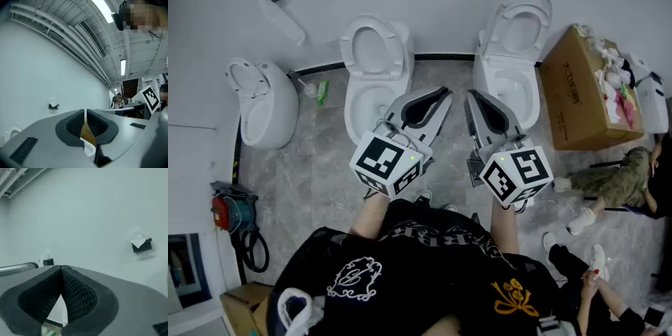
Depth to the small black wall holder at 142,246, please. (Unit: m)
0.92 m
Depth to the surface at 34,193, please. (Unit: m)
1.38 m
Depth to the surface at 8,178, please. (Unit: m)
1.28 m
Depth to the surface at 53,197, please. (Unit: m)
1.23 m
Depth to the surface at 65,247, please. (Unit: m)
1.28 m
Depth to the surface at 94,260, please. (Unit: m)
1.16 m
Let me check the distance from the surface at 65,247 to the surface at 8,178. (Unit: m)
1.96 m
